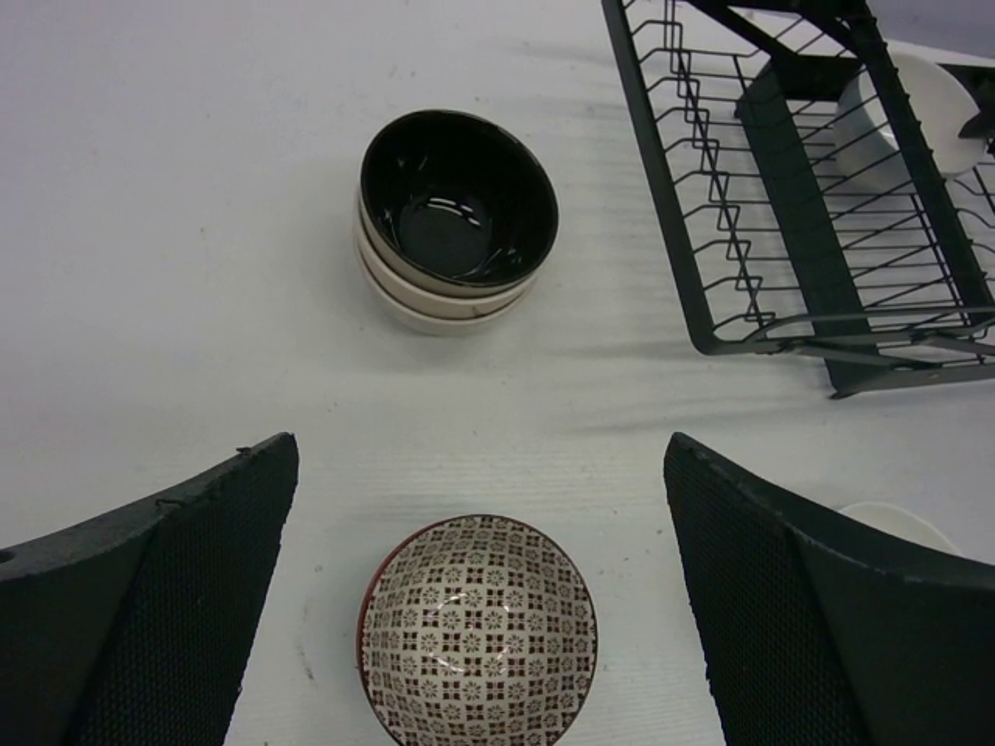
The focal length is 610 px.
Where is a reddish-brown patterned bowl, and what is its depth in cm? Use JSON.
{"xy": [478, 636], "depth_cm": 33.6}
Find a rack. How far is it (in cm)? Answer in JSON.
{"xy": [796, 263], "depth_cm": 47.7}
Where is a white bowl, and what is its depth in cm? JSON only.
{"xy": [941, 101], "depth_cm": 47.3}
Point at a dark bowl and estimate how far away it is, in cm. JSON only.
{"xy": [457, 201], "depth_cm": 37.8}
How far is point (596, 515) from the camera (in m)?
0.402
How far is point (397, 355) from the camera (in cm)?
40.5
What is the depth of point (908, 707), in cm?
6.3
